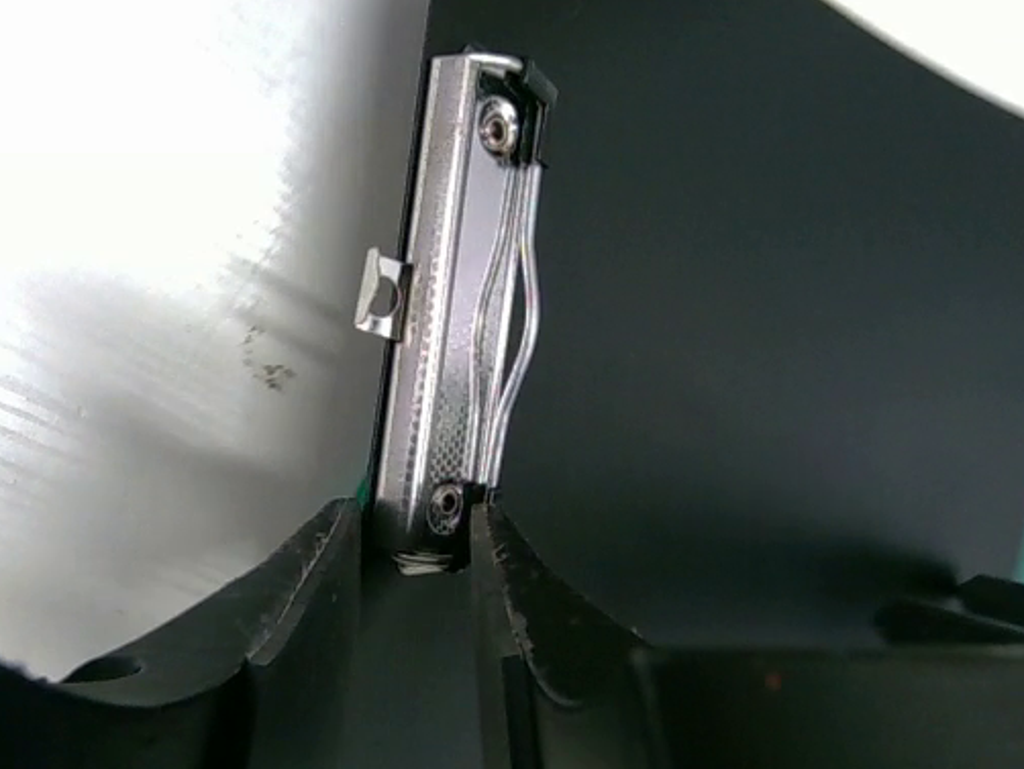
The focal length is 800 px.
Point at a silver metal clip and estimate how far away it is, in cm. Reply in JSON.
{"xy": [470, 255], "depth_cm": 14.6}
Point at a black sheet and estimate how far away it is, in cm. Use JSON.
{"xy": [810, 251], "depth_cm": 23.0}
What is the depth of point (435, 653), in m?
0.174
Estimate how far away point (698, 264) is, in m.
0.210
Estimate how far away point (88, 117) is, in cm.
16.2
